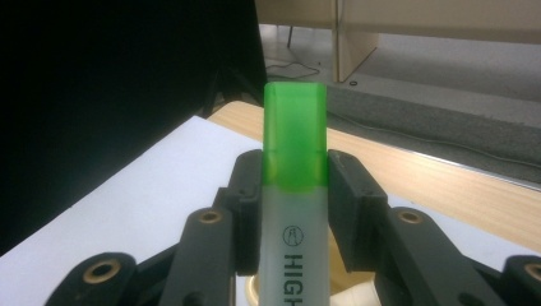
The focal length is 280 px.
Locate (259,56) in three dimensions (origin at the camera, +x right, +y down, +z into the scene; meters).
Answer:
(-0.048, -0.445, 1.281)

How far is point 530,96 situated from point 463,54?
54.8 cm

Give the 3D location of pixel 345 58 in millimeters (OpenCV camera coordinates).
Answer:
(470, -596, 1734)

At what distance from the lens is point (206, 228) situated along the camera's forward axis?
0.06 meters

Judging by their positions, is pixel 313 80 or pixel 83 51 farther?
pixel 313 80

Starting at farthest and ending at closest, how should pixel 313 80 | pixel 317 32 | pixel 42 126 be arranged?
pixel 317 32, pixel 313 80, pixel 42 126

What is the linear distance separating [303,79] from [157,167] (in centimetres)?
163.5

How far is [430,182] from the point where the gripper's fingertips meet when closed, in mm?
310

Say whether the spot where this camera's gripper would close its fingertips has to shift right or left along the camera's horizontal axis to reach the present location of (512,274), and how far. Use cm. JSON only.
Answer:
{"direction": "right", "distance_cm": 3.8}

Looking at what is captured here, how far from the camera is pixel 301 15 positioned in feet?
5.48

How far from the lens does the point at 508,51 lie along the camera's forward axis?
1776 mm

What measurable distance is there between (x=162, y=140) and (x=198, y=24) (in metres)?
0.81

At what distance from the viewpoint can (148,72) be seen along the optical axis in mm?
967

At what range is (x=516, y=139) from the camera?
1.24 m

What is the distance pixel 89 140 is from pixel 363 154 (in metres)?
0.82

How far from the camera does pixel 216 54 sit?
1283 mm

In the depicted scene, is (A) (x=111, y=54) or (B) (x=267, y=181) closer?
(B) (x=267, y=181)

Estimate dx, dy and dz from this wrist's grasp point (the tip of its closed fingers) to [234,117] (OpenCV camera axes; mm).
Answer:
(-78, -74, 422)

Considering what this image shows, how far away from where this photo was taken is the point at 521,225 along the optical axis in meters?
0.29

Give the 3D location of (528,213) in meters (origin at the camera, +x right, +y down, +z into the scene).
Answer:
(0.283, 0.066, 0.302)

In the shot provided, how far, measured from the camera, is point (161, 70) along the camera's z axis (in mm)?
1011

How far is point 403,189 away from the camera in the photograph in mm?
352

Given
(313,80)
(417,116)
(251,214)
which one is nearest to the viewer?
(251,214)

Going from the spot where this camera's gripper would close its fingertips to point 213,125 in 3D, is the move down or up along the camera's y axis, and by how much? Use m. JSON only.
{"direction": "up", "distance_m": 0.055}

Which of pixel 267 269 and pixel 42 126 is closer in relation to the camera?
pixel 267 269

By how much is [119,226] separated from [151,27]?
2.621 ft

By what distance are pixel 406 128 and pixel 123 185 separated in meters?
1.38
